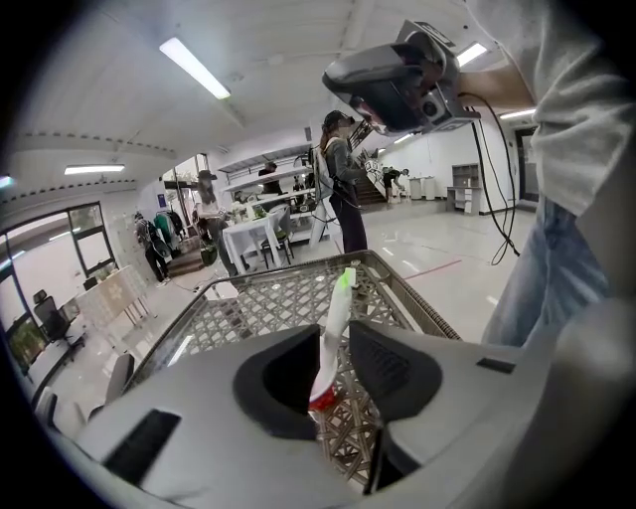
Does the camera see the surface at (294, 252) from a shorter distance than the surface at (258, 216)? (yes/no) no
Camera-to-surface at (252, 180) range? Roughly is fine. about 2.3 m
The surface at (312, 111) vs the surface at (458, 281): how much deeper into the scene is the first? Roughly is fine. about 0.9 m
